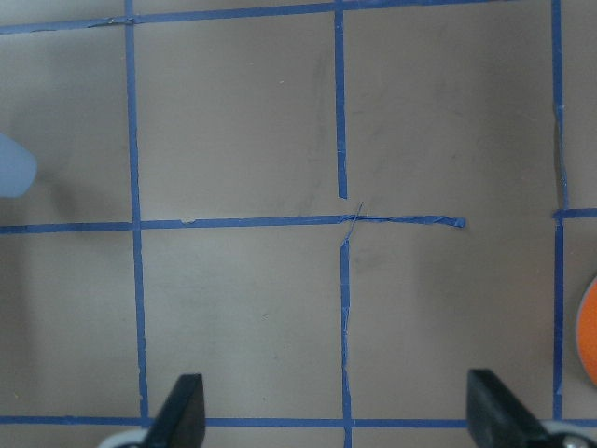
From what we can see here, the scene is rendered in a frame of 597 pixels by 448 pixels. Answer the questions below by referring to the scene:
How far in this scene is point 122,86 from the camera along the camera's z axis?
0.507m

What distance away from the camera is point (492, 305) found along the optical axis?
0.490m

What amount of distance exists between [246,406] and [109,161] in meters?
0.333

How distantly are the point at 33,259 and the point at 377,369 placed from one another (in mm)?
434

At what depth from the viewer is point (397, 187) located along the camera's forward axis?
49.1cm

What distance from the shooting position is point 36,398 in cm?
53.5

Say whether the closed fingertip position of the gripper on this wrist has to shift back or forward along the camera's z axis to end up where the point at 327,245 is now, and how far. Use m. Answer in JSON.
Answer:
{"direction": "forward", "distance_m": 0.339}

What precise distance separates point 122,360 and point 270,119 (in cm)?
33.9

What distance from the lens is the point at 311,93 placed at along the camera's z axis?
0.492 m

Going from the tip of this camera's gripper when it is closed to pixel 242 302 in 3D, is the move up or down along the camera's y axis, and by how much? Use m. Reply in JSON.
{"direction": "down", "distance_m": 0.033}

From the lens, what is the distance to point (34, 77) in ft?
1.686

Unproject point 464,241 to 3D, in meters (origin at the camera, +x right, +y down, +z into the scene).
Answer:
(0.185, 0.018, 0.488)

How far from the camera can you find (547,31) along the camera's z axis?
0.471 metres

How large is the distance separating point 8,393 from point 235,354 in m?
0.294

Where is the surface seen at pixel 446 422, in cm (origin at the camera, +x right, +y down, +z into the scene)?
(16.9, 22.7, 50.0)

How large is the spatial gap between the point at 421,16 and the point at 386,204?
212 mm

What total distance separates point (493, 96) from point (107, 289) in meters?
0.499

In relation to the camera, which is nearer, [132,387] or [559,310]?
[559,310]

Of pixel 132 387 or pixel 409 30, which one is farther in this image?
pixel 132 387

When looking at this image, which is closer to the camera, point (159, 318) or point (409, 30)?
point (409, 30)

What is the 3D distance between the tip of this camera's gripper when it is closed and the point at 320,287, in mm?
343

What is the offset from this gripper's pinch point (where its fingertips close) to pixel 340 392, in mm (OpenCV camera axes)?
(36, 138, 347)

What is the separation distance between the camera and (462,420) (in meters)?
0.499

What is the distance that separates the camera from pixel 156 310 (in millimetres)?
518

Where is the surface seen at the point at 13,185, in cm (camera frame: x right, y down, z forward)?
(-29.3, -4.1, 44.1)
